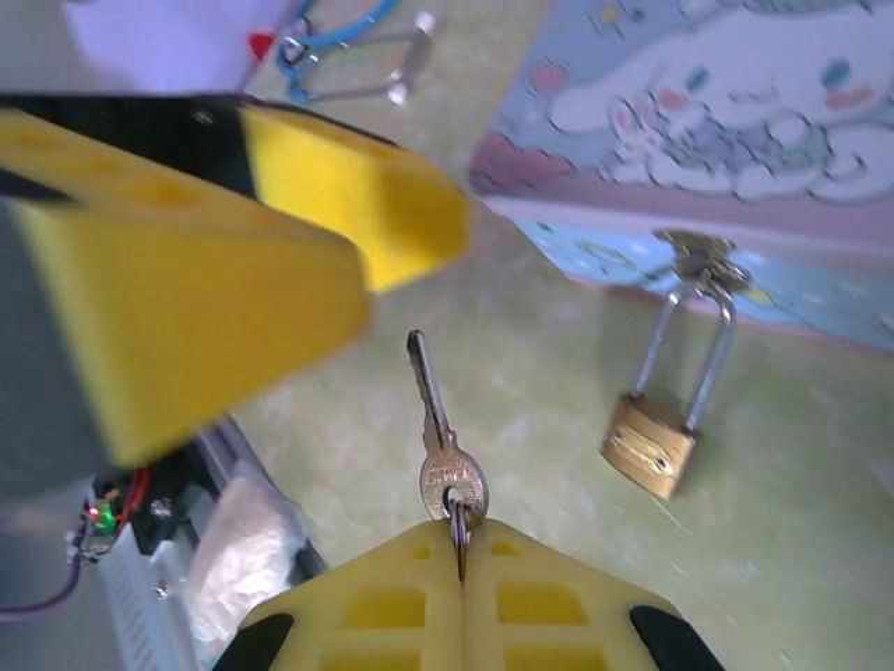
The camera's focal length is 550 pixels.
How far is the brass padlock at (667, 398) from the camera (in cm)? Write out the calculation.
Actual size ≈ 7.2 cm
Edge pixels: (632, 479), (718, 282)
Size in the image = sqrt((718 - 632)^2 + (479 - 282)^2) = 215 px
Distance = focal length * actual size / size in the image = 550 * 7.2 / 215 = 18.4 cm
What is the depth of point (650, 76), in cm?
16.8
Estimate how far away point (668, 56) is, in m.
0.166
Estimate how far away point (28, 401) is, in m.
0.066
